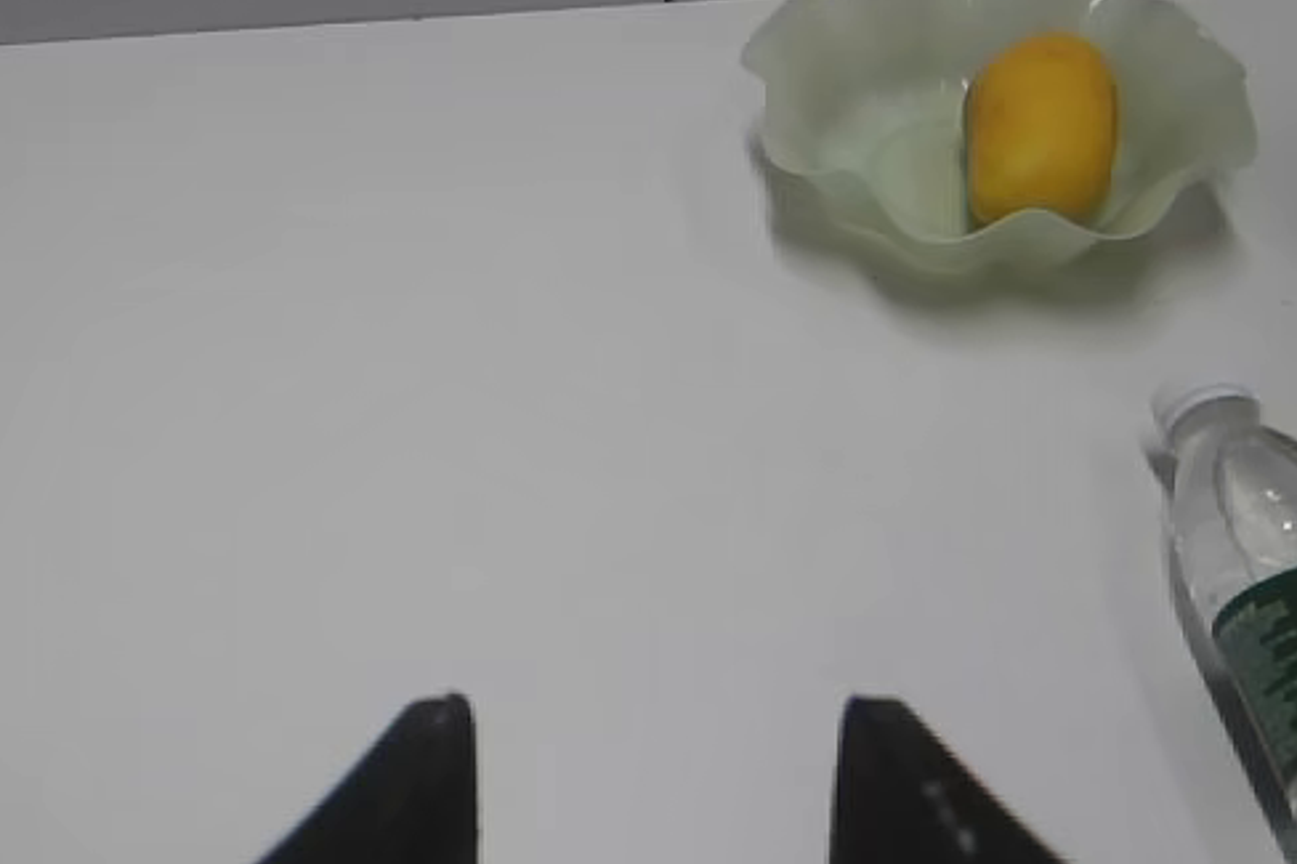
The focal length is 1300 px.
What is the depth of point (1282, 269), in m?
0.540
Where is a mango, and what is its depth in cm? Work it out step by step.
Location: (1040, 126)
Edges: (966, 133), (1117, 126)
Apparent span = √((1117 - 966)² + (133 - 126)²) = 151 px
Physical span ≈ 6.0 cm
Depth = focal length × physical span / apparent span = 1300 × 6.0 / 151 = 51.7 cm
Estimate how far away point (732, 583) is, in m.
0.431
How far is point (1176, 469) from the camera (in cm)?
43.8
